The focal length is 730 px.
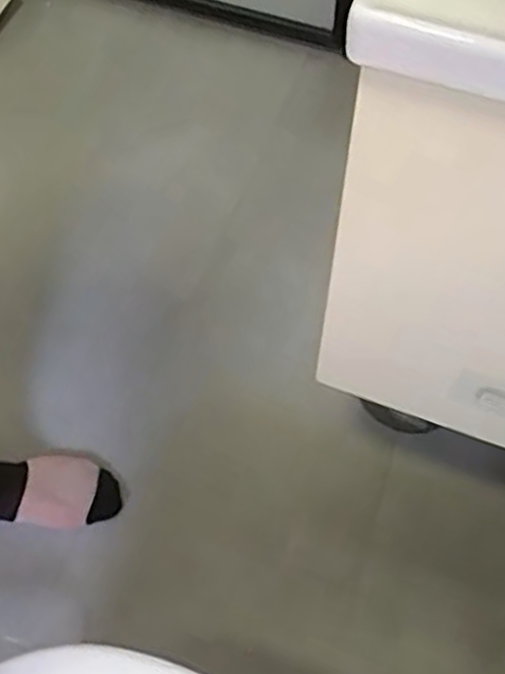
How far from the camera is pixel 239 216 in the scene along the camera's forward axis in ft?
4.67

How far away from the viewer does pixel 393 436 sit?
3.934ft

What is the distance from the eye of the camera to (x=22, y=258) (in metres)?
1.39

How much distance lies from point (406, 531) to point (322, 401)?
246 millimetres

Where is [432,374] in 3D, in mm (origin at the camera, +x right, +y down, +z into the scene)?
(182, 37, 736)

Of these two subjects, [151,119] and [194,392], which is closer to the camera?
[194,392]

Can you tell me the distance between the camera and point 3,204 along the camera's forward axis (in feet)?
4.69

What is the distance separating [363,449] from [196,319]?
14.62 inches

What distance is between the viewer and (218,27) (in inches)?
63.08

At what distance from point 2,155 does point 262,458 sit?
0.81 metres

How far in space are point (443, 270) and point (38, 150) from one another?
43.93 inches

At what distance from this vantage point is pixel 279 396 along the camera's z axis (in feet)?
4.14

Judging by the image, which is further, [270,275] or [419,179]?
[270,275]

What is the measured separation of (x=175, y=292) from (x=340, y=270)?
73.1 centimetres

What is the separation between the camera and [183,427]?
4.129 ft

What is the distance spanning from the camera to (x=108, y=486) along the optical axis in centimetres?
113.9

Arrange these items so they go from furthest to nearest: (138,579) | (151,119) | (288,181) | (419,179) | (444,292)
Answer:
(151,119), (288,181), (138,579), (444,292), (419,179)

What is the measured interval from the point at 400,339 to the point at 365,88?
32.7 centimetres

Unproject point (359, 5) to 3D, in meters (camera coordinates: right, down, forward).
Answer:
(0.059, -0.184, 0.385)

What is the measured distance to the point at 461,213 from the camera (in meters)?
0.53

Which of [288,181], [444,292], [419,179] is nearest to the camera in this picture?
[419,179]

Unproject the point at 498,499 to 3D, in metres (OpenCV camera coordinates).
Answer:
(0.373, 0.244, 1.118)

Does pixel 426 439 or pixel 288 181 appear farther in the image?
pixel 288 181
